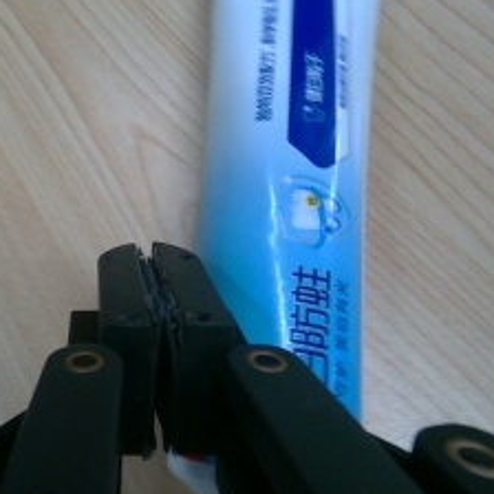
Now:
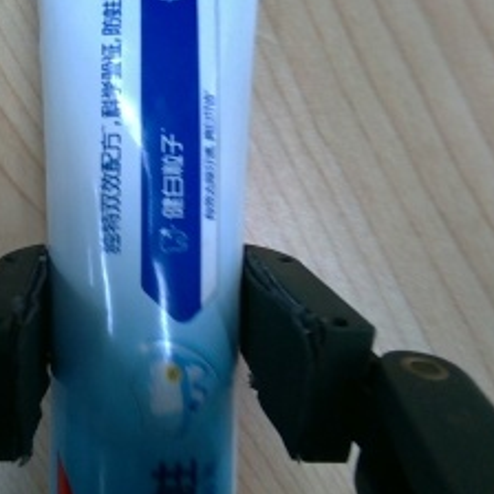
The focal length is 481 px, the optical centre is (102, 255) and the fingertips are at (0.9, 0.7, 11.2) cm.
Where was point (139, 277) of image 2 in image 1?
[286, 134]
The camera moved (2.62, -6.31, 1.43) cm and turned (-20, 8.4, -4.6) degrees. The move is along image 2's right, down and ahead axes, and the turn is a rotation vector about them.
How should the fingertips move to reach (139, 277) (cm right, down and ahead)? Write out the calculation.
Same point in image 1: (286, 134)
Lens distortion: small
Without the rotation = (286, 134) rotated by (20, -8.4, 4.6) degrees = (248, -43)
Disparity in y = -43 - 277 = -320 px
Pixels from centre = -43 - 255 = -298 px
Depth = (focal length * move down - pixels from centre * move ahead) / disparity = (481 * (-6.31) - (-298) * 1.43) / (-320) = (-3035.11 - (-426.14)) / (-320) = -2608.97 / (-320) = 8.2 cm
Right of the camera = (x - centre x) * depth / focal length = (139 - 102) * 8.2 / 481 = 0.6 cm
Down from the camera = (y - centre y) * depth / focal length = (277 - 255) * 8.2 / 481 = 0.4 cm
From the fingertips = (right, down, depth) - fingertips = (0.6, 0.4, 8.2) - (0.9, 0.7, 11.2) = (-0.3, -0.3, -3.0) cm
Would the fingertips close on that exact spot? maybe
